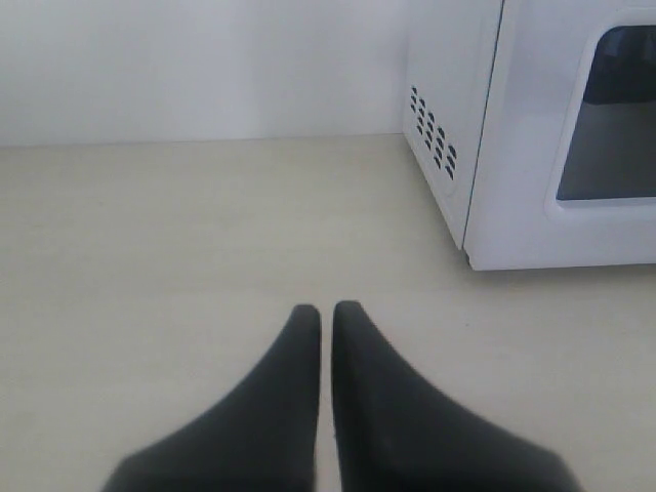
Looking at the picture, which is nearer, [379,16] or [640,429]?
[640,429]

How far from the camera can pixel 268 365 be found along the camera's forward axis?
0.285 feet

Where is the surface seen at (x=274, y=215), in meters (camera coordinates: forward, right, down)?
(0.386, -0.040, -0.006)

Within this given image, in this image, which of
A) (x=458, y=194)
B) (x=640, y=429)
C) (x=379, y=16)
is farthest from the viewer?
(x=379, y=16)

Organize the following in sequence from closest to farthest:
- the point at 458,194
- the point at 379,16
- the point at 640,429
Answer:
the point at 640,429, the point at 458,194, the point at 379,16

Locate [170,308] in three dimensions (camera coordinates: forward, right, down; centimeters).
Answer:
(29.8, -9.2, 5.0)

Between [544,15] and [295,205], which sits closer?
[544,15]

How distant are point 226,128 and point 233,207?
0.467 feet

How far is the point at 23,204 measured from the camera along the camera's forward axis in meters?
0.406

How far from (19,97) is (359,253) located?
0.367 metres

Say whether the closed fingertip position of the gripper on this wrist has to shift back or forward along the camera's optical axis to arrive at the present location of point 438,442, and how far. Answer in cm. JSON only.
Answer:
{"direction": "back", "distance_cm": 5.9}

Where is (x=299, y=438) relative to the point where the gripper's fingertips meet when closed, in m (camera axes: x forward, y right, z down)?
(-0.058, -0.005, -0.006)

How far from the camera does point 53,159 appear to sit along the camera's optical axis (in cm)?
48.1

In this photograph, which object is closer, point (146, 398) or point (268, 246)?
point (146, 398)

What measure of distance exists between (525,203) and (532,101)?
0.057 m

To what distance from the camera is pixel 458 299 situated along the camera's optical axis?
297mm

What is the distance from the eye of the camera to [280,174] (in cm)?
44.7

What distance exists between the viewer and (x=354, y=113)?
1.677 ft

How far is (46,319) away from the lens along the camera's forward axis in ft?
0.956

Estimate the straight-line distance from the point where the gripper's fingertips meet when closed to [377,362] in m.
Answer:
0.034

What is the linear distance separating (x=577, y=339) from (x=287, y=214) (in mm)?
213

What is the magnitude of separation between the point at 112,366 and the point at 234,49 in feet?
1.037

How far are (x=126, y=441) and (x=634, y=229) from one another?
0.937 ft

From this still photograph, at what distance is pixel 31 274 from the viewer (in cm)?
32.7

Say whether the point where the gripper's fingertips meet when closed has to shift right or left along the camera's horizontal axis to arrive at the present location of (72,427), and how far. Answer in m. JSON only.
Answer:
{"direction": "left", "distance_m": 0.116}

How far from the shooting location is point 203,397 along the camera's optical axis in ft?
0.799

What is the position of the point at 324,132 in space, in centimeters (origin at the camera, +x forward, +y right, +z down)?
(52.1, -0.2, -9.4)
